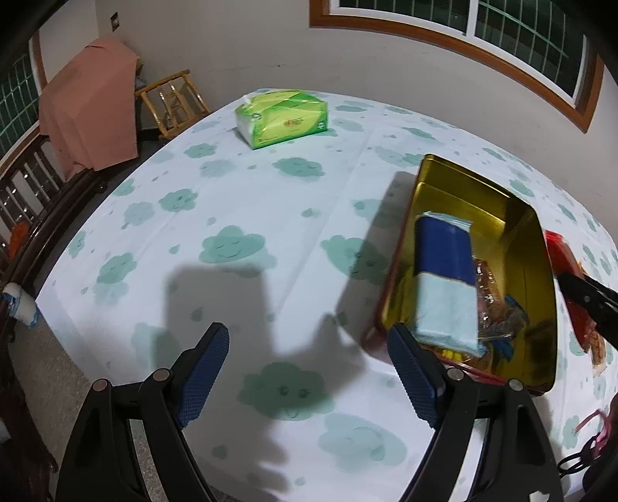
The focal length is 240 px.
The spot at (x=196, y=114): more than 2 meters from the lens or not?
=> Nope.
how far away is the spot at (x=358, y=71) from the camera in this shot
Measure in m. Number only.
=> 0.870
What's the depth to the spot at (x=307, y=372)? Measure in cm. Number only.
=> 16.1
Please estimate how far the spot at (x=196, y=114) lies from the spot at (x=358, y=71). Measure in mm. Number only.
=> 1120
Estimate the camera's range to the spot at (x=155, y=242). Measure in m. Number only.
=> 0.233
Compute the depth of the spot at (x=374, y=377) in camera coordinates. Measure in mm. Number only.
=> 158
